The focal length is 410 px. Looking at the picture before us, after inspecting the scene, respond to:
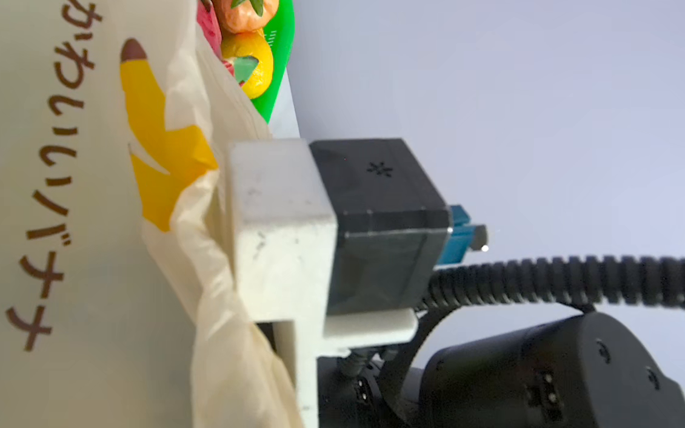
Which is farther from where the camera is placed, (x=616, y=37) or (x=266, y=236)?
(x=616, y=37)

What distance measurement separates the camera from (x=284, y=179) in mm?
83

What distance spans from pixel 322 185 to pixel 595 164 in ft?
2.257

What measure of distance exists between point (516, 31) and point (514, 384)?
24.98 inches

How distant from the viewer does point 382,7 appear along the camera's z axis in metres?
0.697

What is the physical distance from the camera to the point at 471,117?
696 millimetres

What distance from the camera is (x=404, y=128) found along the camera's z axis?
728mm

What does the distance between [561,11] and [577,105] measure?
127mm

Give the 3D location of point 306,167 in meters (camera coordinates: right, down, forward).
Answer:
(-0.008, -0.009, 0.087)

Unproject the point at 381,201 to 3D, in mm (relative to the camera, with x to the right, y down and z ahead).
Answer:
(7, -2, 83)

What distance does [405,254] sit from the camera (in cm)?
8.6

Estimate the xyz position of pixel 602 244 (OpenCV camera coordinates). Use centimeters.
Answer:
(37.4, 3.9, 68.4)

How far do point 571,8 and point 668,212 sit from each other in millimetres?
299

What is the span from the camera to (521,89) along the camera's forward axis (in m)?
0.670

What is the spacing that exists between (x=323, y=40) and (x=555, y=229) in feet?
1.565

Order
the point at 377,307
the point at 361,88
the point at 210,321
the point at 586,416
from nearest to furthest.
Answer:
the point at 210,321 → the point at 377,307 → the point at 586,416 → the point at 361,88

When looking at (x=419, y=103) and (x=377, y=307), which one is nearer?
(x=377, y=307)

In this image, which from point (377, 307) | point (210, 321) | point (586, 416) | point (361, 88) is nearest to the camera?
point (210, 321)

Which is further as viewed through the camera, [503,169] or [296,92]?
[296,92]

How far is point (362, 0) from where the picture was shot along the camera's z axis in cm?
70.3

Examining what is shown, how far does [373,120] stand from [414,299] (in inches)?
26.15

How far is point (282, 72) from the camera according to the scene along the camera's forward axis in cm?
43.0

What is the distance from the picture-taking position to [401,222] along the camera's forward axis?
0.267ft
